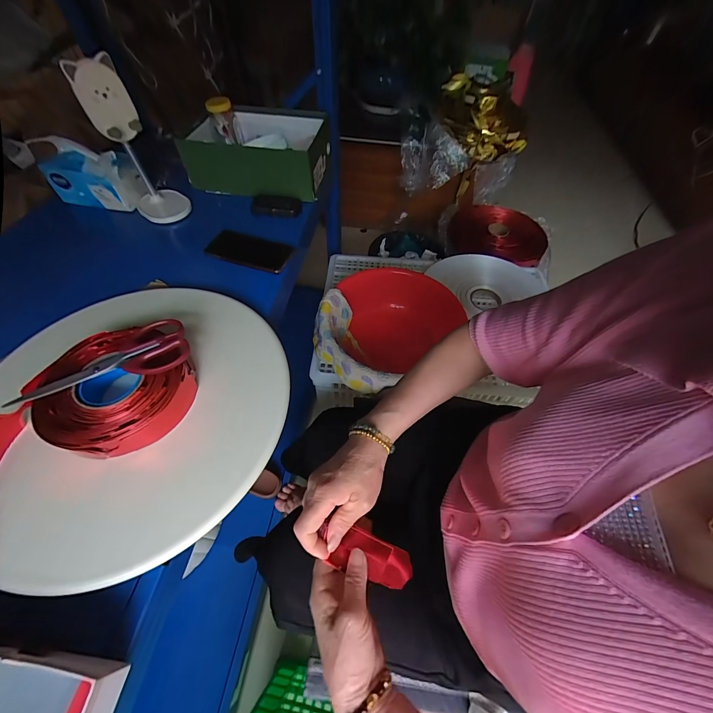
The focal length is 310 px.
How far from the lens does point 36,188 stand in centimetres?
84.8

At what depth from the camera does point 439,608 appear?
0.376m

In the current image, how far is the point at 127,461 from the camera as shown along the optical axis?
1.207 ft

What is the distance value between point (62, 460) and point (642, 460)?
0.535 meters

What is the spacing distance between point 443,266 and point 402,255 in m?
0.312

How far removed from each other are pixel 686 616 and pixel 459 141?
1.378 m

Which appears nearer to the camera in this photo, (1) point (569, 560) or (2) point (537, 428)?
(1) point (569, 560)

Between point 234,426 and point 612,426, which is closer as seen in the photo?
point 612,426

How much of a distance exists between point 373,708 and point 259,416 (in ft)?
1.023

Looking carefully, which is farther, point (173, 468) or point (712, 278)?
point (173, 468)

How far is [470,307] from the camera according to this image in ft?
2.920

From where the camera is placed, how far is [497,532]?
241mm

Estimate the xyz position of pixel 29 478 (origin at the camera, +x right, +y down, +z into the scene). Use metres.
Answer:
(-0.369, 0.137, 0.349)

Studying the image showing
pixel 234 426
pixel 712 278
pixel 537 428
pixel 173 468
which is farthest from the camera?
pixel 234 426

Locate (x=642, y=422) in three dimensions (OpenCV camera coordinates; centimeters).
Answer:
(17.1, 3.9, 18.4)

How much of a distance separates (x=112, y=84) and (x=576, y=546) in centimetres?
89.2

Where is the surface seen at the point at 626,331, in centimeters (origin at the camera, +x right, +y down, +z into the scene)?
(18.6, -1.7, 21.3)

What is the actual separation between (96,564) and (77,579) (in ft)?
0.063

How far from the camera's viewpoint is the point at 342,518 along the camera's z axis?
30.1 cm

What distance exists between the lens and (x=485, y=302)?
897mm

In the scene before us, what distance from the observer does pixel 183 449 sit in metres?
0.389

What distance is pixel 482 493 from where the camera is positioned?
0.281m

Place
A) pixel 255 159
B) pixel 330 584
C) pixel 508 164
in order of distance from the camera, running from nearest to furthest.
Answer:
pixel 330 584, pixel 255 159, pixel 508 164
